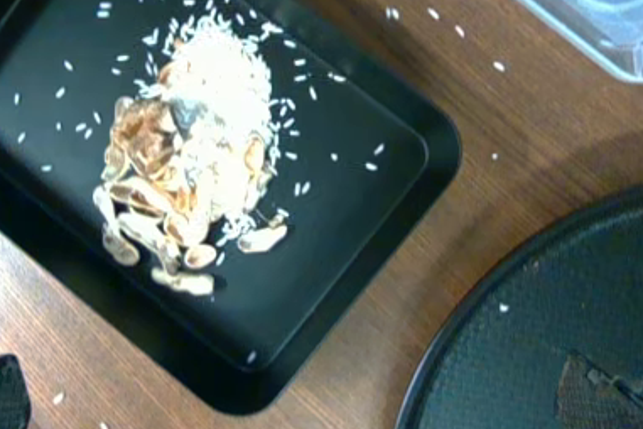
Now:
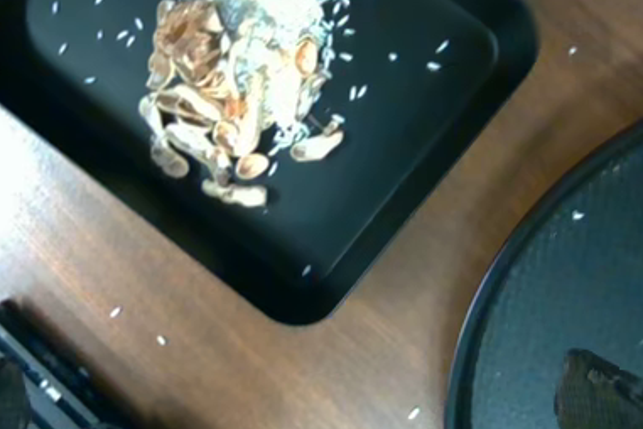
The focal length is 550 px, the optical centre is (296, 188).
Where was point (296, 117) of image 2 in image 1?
[243, 210]
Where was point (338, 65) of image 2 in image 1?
[284, 163]
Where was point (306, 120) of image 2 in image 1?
[253, 214]
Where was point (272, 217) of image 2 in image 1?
[219, 304]
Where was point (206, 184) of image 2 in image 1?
[156, 272]
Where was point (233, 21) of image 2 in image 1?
[186, 120]
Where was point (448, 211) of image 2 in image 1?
[385, 301]
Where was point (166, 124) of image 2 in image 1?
[118, 213]
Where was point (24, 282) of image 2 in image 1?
out of view
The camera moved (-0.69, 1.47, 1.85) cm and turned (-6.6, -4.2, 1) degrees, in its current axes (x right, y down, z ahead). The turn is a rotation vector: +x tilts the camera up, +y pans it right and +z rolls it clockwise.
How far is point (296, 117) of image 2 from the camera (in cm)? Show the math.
In image 1: (243, 210)
Lens distortion: small
Corrected for the turn = (243, 210) rotated by (6.6, 4.2, -1) degrees = (283, 147)
Disparity in y = 147 − 117 = 30 px
Pixels from centre = 147 − 188 = -41 px
Depth = (focal length × move down − pixels from centre × move ahead) ÷ disparity = (550 × 1.47 − (-41) × 1.85) ÷ 30 = (808.5 − (-75.85)) ÷ 30 = 884.35 ÷ 30 = 29.5 cm
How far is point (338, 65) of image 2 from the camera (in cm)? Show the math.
In image 1: (284, 163)
Lens distortion: small
Corrected for the turn = (284, 163) rotated by (6.6, 4.2, -1) degrees = (323, 99)
Disparity in y = 99 − 65 = 34 px
Pixels from centre = 99 − 188 = -89 px
Depth = (focal length × move down − pixels from centre × move ahead) ÷ disparity = (550 × 1.47 − (-89) × 1.85) ÷ 34 = (808.5 − (-164.65)) ÷ 34 = 973.15 ÷ 34 = 28.6 cm
